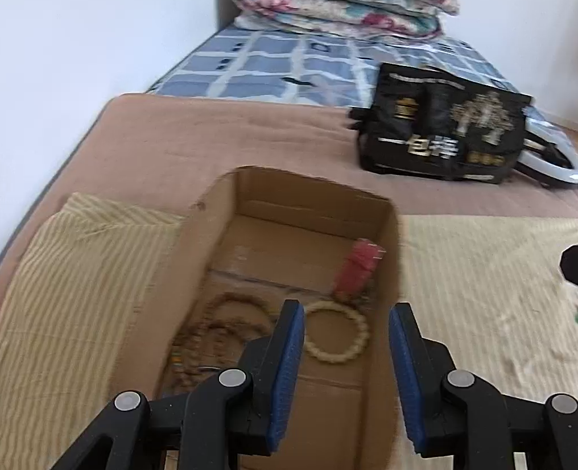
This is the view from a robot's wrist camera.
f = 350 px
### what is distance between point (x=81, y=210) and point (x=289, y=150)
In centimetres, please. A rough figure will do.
29 centimetres.

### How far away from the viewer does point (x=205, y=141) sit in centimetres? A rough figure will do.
48 centimetres.

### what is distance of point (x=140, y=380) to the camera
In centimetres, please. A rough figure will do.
22 centimetres.

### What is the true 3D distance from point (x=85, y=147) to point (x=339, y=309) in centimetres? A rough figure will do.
43 centimetres.

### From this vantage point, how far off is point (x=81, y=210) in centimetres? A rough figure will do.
36 centimetres.

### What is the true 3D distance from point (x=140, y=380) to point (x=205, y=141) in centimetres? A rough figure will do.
35 centimetres.

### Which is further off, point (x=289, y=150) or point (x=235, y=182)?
Point (x=289, y=150).

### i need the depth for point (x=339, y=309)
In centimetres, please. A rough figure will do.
30 centimetres.

